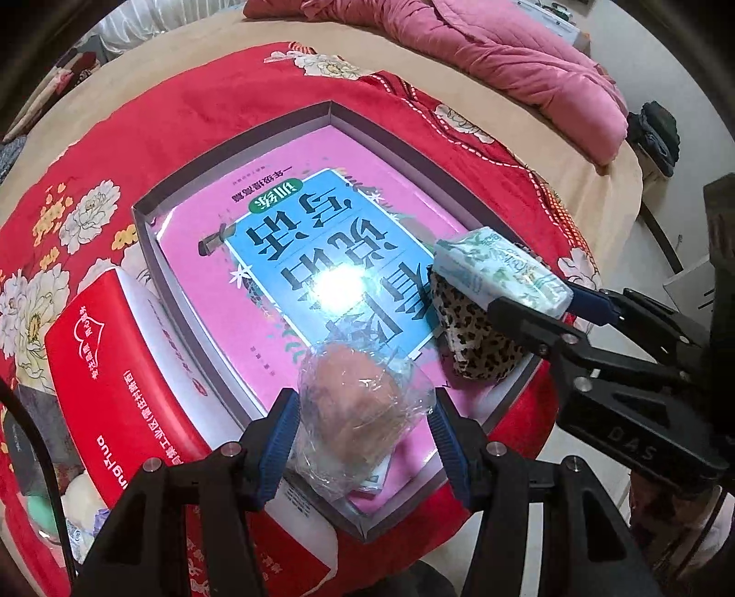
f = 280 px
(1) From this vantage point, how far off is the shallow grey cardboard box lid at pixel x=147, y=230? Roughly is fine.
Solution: 7 in, roughly.
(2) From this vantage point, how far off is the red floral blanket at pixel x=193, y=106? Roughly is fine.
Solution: 10 in, roughly.
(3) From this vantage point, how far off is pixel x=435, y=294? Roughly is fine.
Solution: 7 in, roughly.
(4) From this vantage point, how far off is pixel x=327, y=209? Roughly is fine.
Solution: 8 in, roughly.
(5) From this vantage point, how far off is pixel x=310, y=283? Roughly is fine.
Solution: 8 in, roughly.
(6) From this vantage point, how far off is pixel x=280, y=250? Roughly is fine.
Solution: 8 in, roughly.
